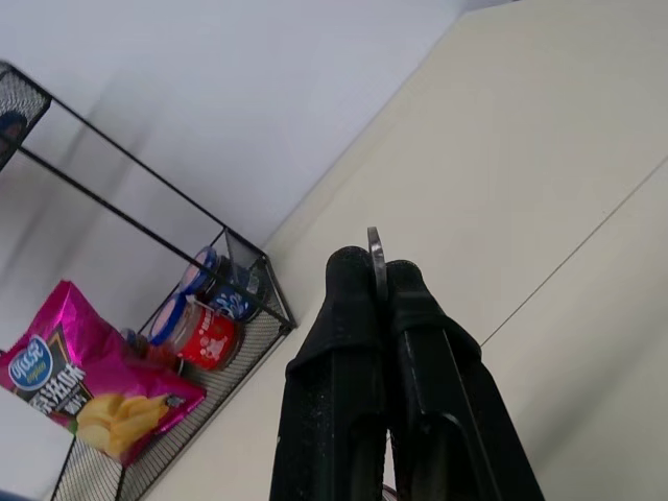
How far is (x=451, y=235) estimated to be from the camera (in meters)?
0.295

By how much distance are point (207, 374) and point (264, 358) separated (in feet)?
0.368

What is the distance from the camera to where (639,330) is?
0.171 metres

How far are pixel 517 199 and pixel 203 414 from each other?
345 millimetres

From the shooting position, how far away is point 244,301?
43.6 cm

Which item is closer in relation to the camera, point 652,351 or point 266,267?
point 652,351

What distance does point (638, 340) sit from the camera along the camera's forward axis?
169mm

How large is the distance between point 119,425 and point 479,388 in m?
0.442

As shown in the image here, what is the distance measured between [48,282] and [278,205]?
1.015ft

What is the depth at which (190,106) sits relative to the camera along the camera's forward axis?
0.495 metres

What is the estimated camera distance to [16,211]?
1.592ft

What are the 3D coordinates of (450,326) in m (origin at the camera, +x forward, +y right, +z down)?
(0.070, 0.020, 0.013)

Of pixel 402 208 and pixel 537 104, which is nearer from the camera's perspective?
pixel 537 104

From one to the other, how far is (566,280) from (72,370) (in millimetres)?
411

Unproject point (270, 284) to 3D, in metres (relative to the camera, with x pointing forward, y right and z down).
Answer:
(0.470, -0.066, 0.038)

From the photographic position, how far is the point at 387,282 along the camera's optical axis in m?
0.087

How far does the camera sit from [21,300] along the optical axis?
52.3 cm

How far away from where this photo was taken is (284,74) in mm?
512

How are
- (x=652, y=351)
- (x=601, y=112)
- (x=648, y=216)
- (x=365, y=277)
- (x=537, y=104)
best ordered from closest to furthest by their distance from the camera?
1. (x=365, y=277)
2. (x=652, y=351)
3. (x=648, y=216)
4. (x=601, y=112)
5. (x=537, y=104)

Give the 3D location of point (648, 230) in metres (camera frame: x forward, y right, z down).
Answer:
(0.193, 0.151, -0.010)

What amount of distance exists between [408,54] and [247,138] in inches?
9.51

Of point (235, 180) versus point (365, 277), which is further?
point (235, 180)

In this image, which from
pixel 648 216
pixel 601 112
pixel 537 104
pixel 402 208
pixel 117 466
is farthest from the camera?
pixel 117 466
